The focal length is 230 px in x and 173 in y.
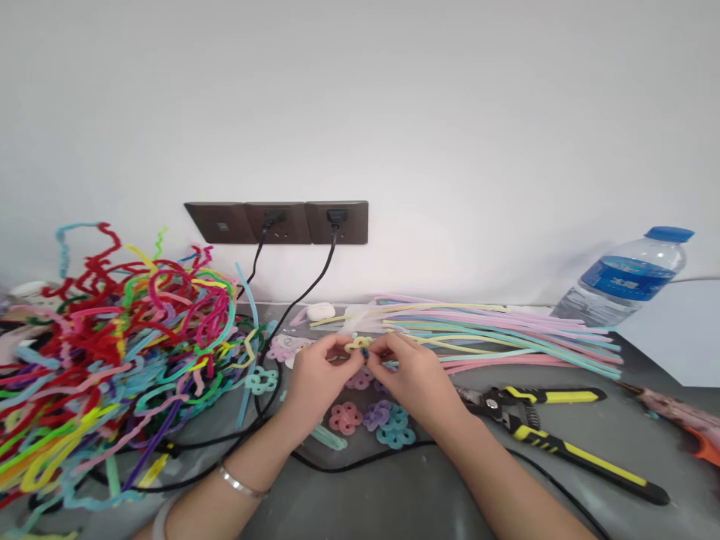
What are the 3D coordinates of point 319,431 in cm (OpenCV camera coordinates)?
(-4.6, 24.3, 26.1)

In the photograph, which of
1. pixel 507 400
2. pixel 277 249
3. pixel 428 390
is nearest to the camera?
pixel 428 390

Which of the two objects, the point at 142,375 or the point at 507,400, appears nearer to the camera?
the point at 142,375

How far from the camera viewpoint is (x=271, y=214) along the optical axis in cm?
30.9

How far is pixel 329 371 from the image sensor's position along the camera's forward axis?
25.4cm

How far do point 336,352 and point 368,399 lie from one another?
84mm

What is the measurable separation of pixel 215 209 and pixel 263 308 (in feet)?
0.731

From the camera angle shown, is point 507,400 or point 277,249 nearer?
point 507,400

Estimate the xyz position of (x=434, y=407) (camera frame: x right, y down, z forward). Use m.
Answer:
(0.069, 0.173, 0.225)

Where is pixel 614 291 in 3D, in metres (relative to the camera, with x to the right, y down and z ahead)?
(0.326, 0.036, 0.320)

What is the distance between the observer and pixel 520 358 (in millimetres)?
329

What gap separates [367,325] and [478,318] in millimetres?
174

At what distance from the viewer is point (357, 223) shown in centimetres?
32.8

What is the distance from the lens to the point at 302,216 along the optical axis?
322 millimetres

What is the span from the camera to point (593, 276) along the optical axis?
0.334 meters

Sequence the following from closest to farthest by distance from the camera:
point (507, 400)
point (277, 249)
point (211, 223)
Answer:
point (507, 400), point (211, 223), point (277, 249)

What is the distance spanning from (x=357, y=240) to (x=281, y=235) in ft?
0.374

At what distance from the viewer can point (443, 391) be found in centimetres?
23.4

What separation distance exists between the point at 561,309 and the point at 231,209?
53.7 cm

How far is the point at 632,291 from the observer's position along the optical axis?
30.5 cm

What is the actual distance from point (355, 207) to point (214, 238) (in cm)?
22.3

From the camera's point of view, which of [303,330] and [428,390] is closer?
[428,390]

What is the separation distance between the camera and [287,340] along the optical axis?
35.9 cm
